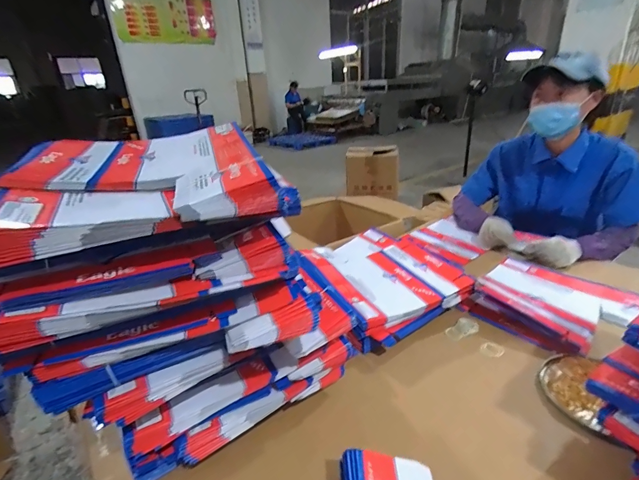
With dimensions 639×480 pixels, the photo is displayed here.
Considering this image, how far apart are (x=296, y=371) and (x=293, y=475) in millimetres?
137

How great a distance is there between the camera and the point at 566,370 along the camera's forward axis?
2.042ft

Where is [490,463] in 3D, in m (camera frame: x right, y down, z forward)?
(0.245, 0.319, 0.496)

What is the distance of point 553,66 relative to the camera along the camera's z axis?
902 mm

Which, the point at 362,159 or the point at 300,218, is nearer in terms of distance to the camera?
the point at 300,218

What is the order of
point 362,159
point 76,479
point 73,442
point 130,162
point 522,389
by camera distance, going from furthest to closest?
point 362,159
point 73,442
point 76,479
point 522,389
point 130,162

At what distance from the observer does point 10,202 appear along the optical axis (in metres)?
0.336

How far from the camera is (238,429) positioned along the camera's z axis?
19.39 inches

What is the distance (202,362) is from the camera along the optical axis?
1.468 ft

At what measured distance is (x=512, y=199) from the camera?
116.4 cm

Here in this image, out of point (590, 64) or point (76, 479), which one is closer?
point (590, 64)

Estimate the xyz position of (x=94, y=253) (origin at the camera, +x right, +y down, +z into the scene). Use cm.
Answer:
(-25.2, 1.6, 39.0)

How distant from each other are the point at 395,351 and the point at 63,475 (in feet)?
3.959

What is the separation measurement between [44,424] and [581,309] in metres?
1.856

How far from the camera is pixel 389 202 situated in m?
1.427

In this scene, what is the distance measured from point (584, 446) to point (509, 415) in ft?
0.322

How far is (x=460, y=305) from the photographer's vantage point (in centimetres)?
81.6

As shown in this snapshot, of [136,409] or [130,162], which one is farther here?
[130,162]

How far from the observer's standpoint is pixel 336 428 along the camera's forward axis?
1.793 feet

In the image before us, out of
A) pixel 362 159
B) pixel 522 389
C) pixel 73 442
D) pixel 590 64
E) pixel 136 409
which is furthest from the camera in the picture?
pixel 362 159

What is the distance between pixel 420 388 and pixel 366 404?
106mm

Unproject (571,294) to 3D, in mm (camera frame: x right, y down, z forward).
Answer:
(602, 129, 828)

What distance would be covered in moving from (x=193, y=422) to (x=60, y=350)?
0.193 meters
